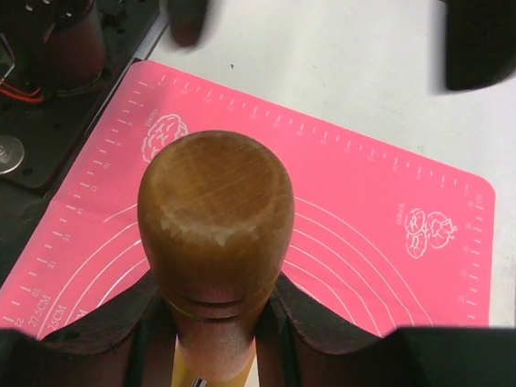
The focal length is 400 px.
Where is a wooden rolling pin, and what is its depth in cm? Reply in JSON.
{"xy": [214, 191], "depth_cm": 6.3}
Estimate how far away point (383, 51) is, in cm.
35.4
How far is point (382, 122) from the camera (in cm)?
32.1
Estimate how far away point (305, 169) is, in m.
0.295
